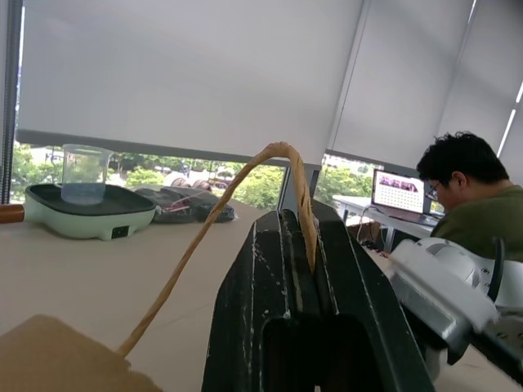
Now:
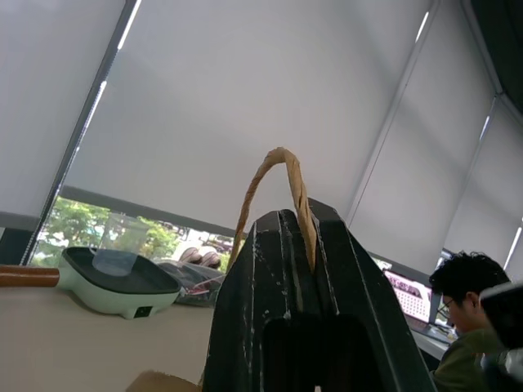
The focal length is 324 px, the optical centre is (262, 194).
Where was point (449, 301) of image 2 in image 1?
[436, 185]
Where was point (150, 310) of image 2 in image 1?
[128, 230]
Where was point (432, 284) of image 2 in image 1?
[420, 172]
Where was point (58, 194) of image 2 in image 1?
[15, 139]
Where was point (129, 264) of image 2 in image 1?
[100, 192]
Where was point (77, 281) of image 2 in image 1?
[45, 213]
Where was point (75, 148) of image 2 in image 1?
[17, 82]
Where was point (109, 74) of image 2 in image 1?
out of view
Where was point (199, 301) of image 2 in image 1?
[179, 218]
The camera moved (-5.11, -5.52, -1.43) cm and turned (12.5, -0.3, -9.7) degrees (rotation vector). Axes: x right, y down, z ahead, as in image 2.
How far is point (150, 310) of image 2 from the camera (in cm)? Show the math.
Match in image 1: (128, 230)
Lens distortion: small
With the camera's turn undone = (128, 230) rotated by (-12.5, 0.3, 9.7) degrees = (114, 279)
Disparity in x = 114 - 150 = -36 px
Pixels from centre = 114 - 262 = -148 px
Depth = (focal length × move right - pixels from centre × move ahead) / disparity = (324 × (-5.11) - (-148) × (-1.43)) / (-36) = (-1655.64 - 211.64) / (-36) = -1867.28 / (-36) = 51.9 cm
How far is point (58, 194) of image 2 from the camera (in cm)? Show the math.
Match in image 1: (15, 139)
Lens distortion: too large to triangulate
Depth by eye ≈ 70.0 cm
